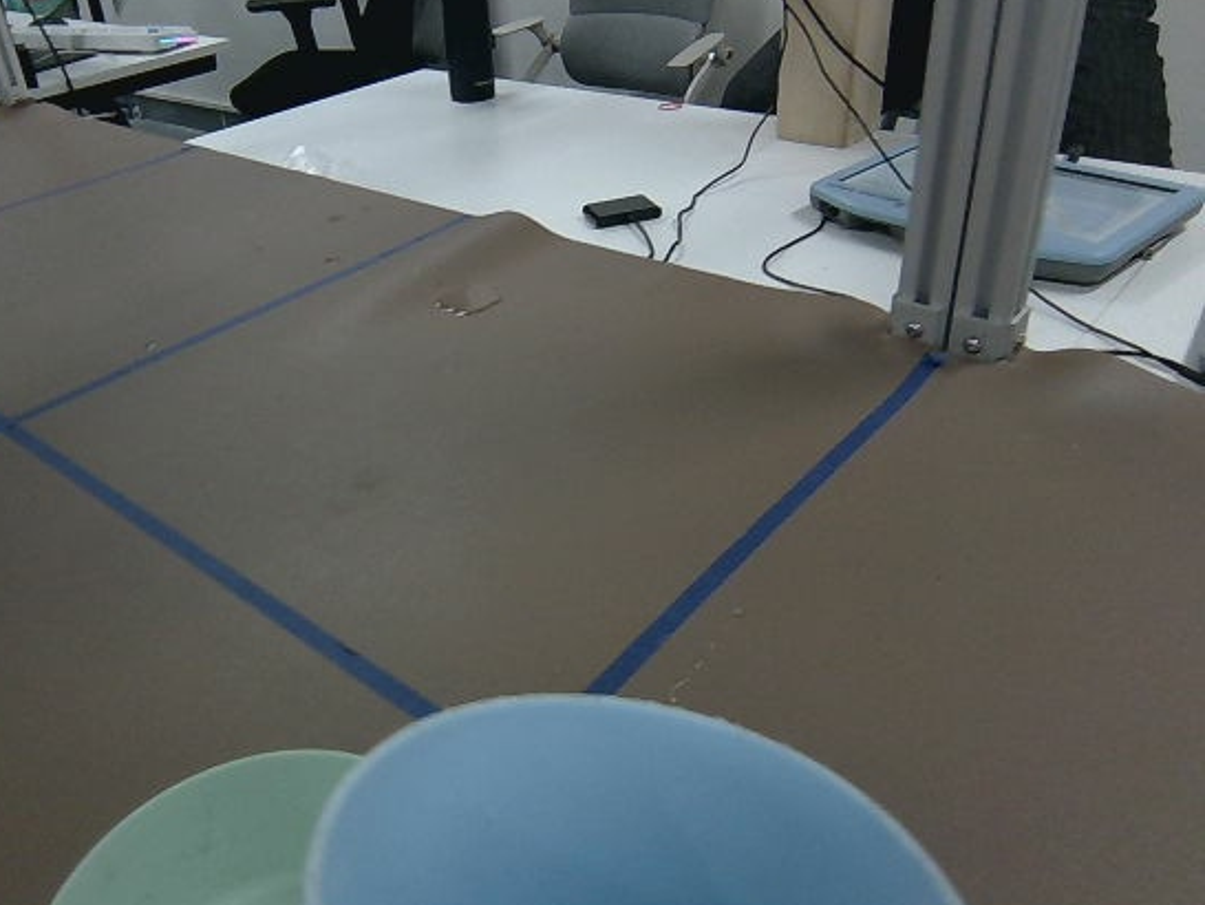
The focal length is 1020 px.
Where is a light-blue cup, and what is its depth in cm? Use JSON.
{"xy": [566, 831], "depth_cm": 17.7}
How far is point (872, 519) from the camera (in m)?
0.461
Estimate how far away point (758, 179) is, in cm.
116.6
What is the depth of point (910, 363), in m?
0.574
